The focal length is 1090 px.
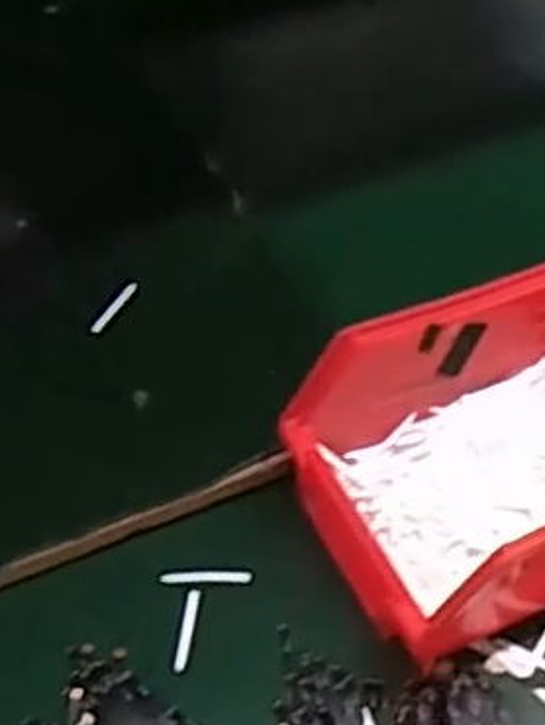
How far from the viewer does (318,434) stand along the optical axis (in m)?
0.393

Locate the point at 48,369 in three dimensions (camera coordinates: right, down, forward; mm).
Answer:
(-97, 4, 478)

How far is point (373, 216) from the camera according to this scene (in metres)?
0.530

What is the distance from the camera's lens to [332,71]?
81.1 cm

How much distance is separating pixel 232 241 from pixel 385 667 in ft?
0.771

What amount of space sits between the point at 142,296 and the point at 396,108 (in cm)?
41.4

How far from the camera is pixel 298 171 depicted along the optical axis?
0.815 meters

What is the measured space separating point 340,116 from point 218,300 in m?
0.344

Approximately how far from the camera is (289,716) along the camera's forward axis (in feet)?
1.167

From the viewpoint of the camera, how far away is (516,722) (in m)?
0.353

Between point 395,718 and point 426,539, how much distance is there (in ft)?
0.212

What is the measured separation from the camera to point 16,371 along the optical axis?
1.530 feet

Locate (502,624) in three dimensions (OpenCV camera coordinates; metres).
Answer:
(0.082, 0.093, 0.378)

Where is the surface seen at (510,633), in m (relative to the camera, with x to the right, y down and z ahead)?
(0.085, 0.097, 0.378)

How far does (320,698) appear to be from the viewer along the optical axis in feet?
1.179

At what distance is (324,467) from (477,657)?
0.086 m

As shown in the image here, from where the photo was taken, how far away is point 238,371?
1.742 ft
